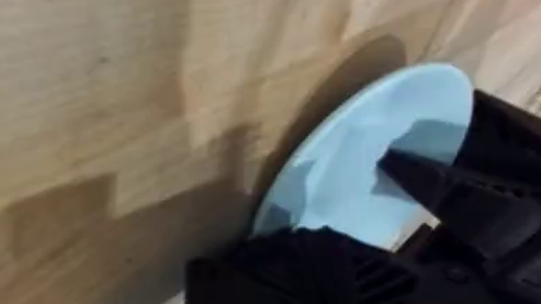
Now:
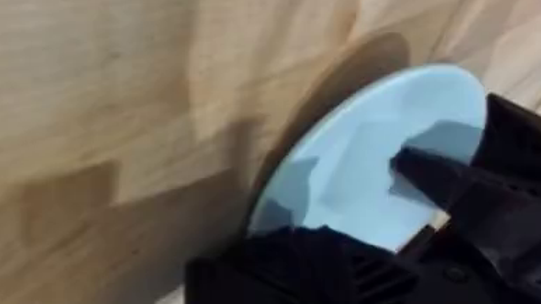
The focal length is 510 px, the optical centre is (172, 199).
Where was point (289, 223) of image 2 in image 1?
[288, 223]
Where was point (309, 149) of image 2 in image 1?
[310, 150]
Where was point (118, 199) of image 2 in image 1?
[112, 208]
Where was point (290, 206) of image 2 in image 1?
[289, 207]
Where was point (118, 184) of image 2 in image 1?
[112, 193]
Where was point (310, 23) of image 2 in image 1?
[303, 23]
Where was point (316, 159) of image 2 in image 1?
[314, 160]
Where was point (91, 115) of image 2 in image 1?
[81, 122]
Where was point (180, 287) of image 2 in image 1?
[180, 292]
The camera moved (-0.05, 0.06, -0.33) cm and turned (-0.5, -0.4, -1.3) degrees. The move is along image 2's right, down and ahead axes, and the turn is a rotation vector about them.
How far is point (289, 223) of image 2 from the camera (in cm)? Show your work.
Match in image 1: (288, 223)
Lens distortion: small
Without the rotation = (288, 223) rotated by (0.5, 0.4, 1.3) degrees = (291, 221)
Parallax in x = 291 - 289 = 2 px, too small to triangulate
Depth by eye ≈ 19.0 cm
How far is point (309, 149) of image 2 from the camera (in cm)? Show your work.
Match in image 1: (310, 150)
Lens distortion: small
Without the rotation = (310, 150) rotated by (0.5, 0.4, 1.3) degrees = (315, 149)
Parallax in x = 315 - 309 = 6 px, too small to triangulate
Depth by eye ≈ 18.4 cm
